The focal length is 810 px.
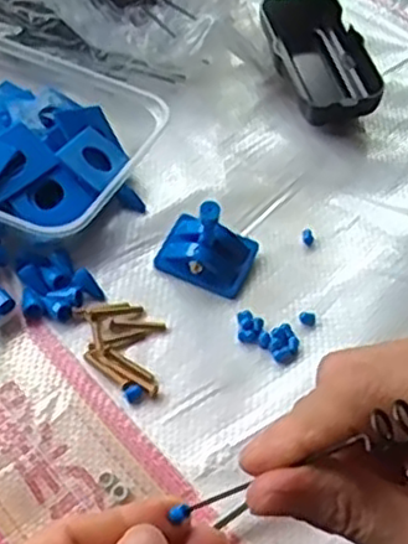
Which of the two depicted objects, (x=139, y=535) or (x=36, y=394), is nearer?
(x=139, y=535)

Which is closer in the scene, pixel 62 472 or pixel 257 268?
pixel 62 472

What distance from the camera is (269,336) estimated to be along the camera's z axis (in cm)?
37.2

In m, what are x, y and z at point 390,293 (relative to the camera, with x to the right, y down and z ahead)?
(0.091, 0.010, 0.393)

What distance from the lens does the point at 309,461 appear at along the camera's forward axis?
0.240m

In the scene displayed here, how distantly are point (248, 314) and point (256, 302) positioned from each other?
0.014m

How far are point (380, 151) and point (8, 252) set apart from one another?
21.5 cm

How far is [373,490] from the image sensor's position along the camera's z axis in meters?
0.244

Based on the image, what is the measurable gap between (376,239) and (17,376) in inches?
7.40

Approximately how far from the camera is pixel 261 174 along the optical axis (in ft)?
1.446

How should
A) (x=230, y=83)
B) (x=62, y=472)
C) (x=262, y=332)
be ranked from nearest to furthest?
1. (x=62, y=472)
2. (x=262, y=332)
3. (x=230, y=83)

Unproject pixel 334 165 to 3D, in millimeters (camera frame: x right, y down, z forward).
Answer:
(73, -60, 448)

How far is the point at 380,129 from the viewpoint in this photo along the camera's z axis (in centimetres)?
47.1

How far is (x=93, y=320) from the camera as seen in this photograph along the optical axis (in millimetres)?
378

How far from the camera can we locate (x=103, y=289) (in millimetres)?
392

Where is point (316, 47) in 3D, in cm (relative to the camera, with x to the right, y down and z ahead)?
(7.4, -14.7, 51.7)

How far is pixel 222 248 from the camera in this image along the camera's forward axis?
39.2 centimetres

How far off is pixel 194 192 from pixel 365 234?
0.093m

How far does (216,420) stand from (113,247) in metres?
0.108

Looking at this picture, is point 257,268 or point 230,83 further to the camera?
point 230,83

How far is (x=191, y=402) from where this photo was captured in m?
0.357

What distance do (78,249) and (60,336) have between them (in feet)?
0.167

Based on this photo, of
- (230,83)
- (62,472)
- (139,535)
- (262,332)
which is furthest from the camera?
(230,83)
